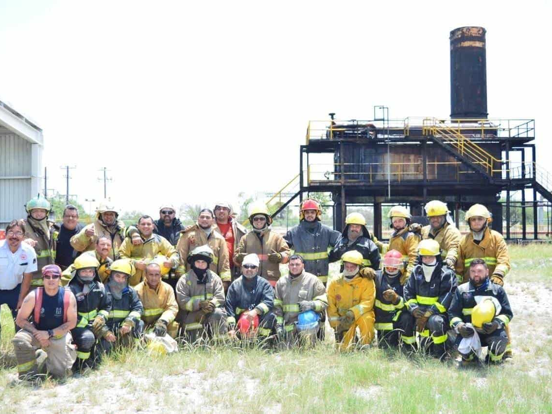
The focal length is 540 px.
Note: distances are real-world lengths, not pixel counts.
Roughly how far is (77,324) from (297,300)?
3000 mm

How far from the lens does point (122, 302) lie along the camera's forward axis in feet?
23.3

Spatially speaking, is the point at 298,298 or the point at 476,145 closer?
the point at 298,298

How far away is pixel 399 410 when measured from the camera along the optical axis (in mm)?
5222

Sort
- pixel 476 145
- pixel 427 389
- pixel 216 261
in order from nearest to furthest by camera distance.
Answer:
pixel 427 389, pixel 216 261, pixel 476 145

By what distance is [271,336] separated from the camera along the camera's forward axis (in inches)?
295

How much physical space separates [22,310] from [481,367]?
562cm

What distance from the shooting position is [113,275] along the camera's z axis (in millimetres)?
7056

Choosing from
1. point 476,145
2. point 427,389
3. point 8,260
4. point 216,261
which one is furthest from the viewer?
point 476,145

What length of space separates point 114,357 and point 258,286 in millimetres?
2147

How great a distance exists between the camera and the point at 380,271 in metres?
7.92

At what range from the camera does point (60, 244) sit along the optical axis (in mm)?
8103

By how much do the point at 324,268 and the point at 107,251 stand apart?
10.7 feet

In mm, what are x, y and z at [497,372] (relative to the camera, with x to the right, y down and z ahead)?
(2651, 1985, 6543)

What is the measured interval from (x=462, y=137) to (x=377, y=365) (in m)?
20.6

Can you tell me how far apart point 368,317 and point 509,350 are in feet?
6.05

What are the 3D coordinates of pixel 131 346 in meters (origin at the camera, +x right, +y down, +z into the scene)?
(-1.88, 1.82, 7.03)

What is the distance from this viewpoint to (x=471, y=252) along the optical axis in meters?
7.87

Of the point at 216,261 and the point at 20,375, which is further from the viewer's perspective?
the point at 216,261

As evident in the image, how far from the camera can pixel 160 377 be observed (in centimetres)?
619

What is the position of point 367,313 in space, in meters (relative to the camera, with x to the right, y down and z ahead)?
(1.28, 1.49, 7.63)

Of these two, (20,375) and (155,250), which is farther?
(155,250)

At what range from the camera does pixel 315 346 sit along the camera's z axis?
741 centimetres
